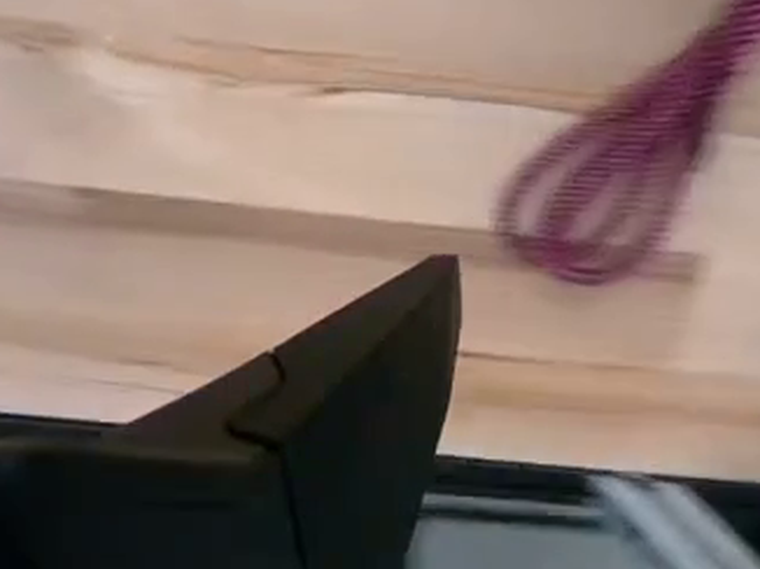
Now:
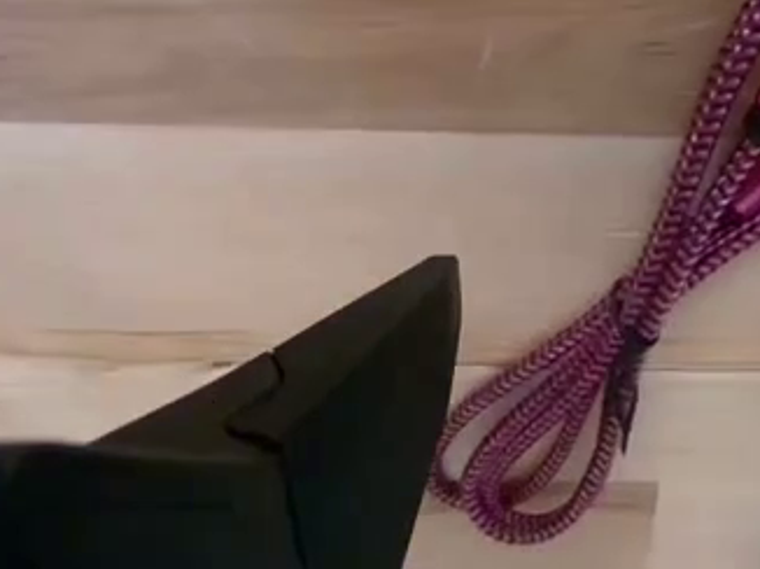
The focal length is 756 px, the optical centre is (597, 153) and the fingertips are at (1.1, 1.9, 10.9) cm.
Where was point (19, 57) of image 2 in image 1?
out of view
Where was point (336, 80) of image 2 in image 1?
out of view
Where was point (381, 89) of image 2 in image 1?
out of view
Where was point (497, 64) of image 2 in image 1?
out of view
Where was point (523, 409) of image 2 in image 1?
[592, 167]
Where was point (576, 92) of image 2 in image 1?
out of view
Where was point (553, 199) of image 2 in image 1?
out of view
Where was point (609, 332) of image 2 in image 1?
[683, 89]
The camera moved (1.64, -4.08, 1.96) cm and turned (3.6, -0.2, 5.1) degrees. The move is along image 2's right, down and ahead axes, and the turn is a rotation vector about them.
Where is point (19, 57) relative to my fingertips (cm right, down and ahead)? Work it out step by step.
Same point in image 1: out of view, so can't triangulate
Depth by eye: about 11.4 cm
Right of the camera = (x - centre x) * depth / focal length = (19 - 597) * 11.4 / 756 = -8.7 cm
Down from the camera = (y - centre y) * depth / focal length = (57 - 153) * 11.4 / 756 = -1.4 cm
Offset = (right, down, depth) - fingertips = (-8.7, -1.4, 11.4) - (1.1, 1.9, 10.9) = (-9.8, -3.3, 0.5) cm
Between the fingers? no
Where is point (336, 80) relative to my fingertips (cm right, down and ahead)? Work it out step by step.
Same point in image 1: out of view, so can't triangulate
Depth by eye: about 11.7 cm
Right of the camera = (x - centre x) * depth / focal length = (336 - 597) * 11.7 / 756 = -4.0 cm
Down from the camera = (y - centre y) * depth / focal length = (80 - 153) * 11.7 / 756 = -1.1 cm
Offset = (right, down, depth) - fingertips = (-4.0, -1.1, 11.7) - (1.1, 1.9, 10.9) = (-5.1, -3.0, 0.8) cm
Between the fingers? no
